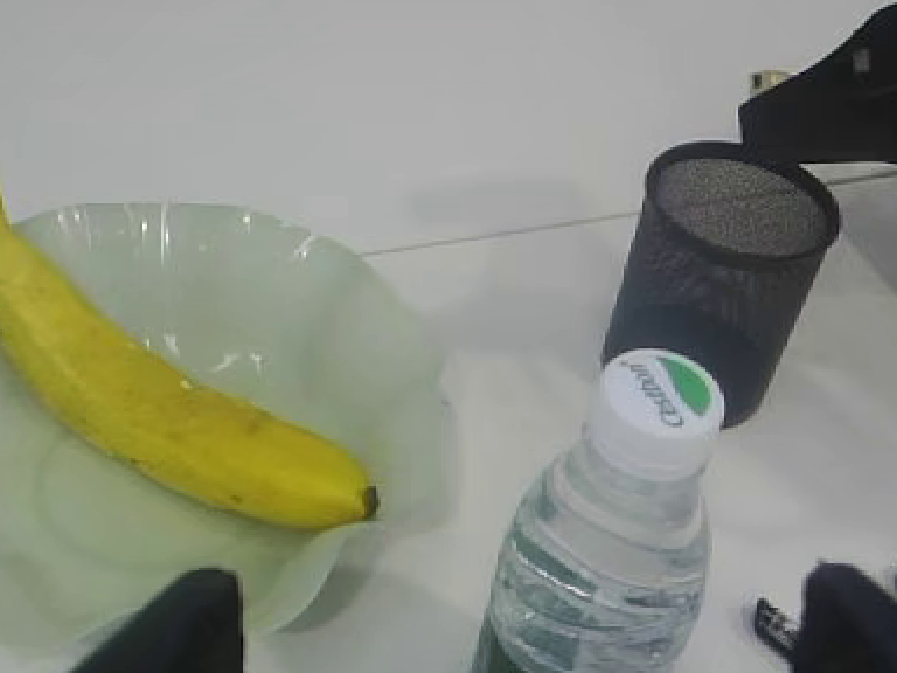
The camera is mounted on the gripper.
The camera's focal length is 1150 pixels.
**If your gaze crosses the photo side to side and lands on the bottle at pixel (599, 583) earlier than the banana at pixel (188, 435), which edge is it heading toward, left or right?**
left

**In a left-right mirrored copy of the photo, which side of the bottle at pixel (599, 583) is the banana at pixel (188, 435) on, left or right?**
right

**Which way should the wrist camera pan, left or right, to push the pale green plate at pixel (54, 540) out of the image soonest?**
right

